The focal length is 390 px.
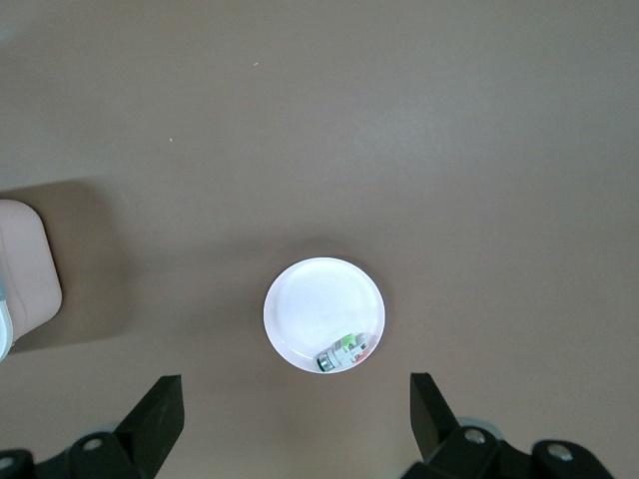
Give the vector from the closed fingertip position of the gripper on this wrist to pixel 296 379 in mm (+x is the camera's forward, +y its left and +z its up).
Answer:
(461, 31, -165)

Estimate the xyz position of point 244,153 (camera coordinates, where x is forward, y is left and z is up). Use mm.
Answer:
(573, 115, 130)

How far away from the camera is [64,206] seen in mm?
598

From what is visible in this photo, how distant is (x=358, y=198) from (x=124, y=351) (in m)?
0.456

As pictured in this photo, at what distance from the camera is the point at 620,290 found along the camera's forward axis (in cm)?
57.7

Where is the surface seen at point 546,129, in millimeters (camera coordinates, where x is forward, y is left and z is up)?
(547, -321, 160)

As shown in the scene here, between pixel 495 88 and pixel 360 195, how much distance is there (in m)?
0.241

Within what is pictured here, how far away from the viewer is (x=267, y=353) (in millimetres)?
620

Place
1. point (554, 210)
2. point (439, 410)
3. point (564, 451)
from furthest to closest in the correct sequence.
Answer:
point (554, 210) > point (439, 410) > point (564, 451)

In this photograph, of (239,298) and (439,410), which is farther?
(239,298)

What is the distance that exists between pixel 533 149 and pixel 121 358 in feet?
2.362

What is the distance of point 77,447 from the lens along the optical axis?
0.332 ft

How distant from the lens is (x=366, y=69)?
546 mm

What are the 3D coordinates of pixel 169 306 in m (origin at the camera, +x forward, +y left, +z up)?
(0.616, 0.244, -0.105)

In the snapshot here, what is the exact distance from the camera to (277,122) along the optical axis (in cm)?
56.4

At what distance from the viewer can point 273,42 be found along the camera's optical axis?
54.6 centimetres

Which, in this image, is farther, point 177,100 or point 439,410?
point 177,100

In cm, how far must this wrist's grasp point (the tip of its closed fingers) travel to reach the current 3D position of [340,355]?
43.8

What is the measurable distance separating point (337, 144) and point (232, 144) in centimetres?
15.7

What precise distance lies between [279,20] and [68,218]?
0.439 metres

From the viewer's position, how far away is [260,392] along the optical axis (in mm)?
631

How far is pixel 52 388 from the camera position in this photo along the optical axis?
0.648 meters

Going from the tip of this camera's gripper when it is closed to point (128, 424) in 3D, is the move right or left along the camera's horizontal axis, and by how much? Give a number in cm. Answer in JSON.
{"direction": "left", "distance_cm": 4.8}

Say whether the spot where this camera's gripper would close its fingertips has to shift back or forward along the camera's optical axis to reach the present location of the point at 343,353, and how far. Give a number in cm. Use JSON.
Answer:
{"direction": "forward", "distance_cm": 41.9}

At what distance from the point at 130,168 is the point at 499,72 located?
558 mm

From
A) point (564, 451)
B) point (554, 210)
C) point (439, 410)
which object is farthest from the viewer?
point (554, 210)

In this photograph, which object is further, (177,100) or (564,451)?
(177,100)
